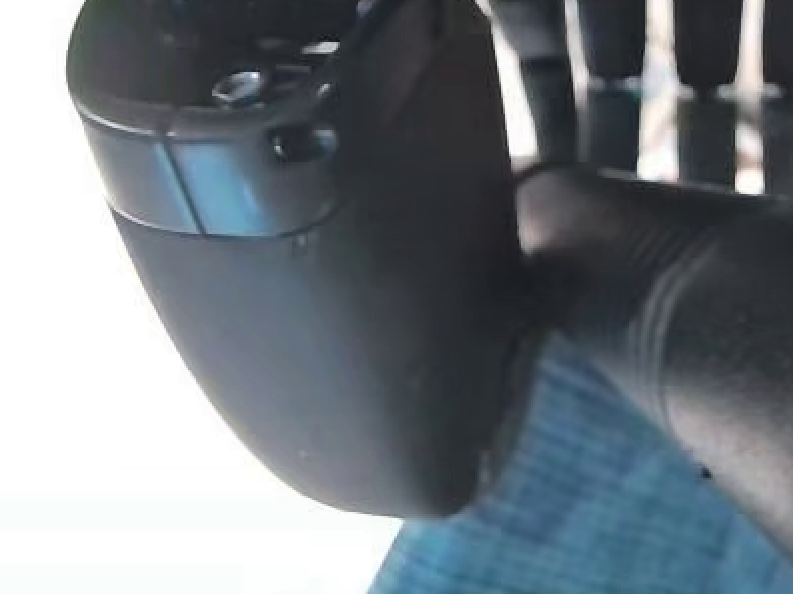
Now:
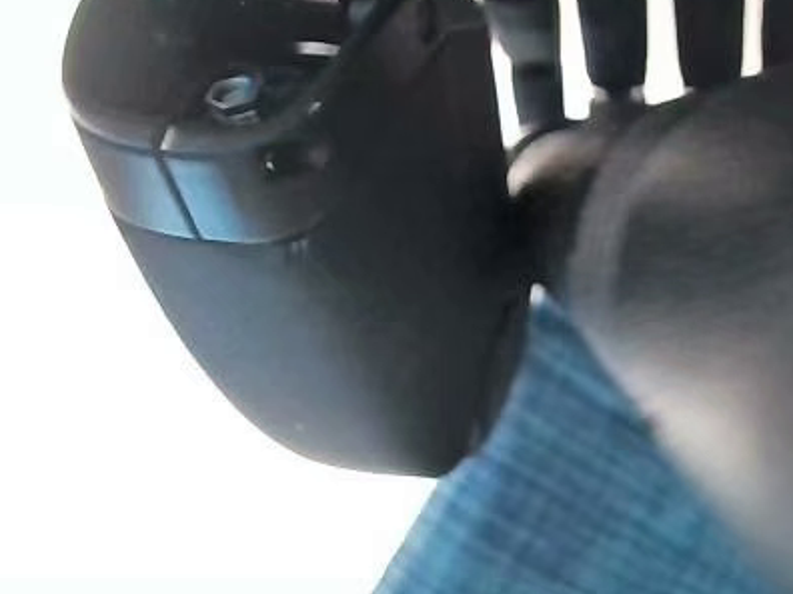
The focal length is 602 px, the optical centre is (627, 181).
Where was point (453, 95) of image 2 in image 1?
on the gripper
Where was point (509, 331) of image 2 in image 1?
on the gripper
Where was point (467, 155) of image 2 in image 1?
on the gripper
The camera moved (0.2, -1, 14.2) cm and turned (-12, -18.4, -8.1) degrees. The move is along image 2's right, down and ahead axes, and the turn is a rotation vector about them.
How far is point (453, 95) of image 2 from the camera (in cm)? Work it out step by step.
Match in image 1: it moves with the camera, so can't triangulate
Estimated depth ≈ 7.0 cm
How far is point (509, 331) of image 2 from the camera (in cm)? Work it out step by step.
Match in image 1: it moves with the camera, so can't triangulate
Estimated depth ≈ 8.9 cm
